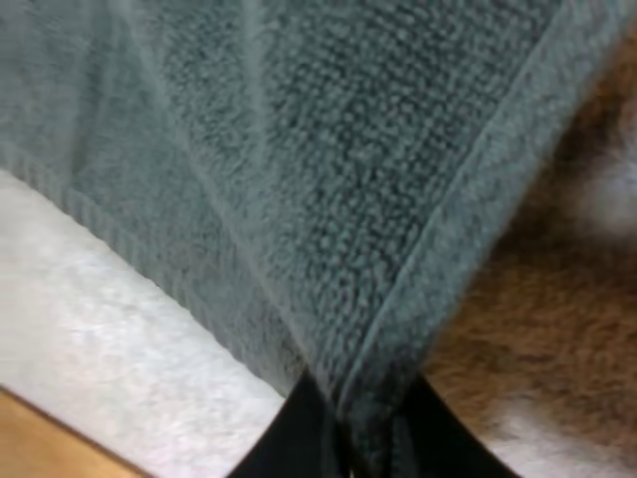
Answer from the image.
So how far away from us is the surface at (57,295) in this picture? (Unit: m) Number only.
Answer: 0.264
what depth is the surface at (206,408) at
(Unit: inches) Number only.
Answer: 8.8
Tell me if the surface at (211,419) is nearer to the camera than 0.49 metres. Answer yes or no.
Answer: yes
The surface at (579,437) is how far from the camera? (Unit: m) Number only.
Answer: 0.132
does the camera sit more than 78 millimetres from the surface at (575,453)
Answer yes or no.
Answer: yes
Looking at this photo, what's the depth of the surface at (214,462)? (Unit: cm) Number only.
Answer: 22.8
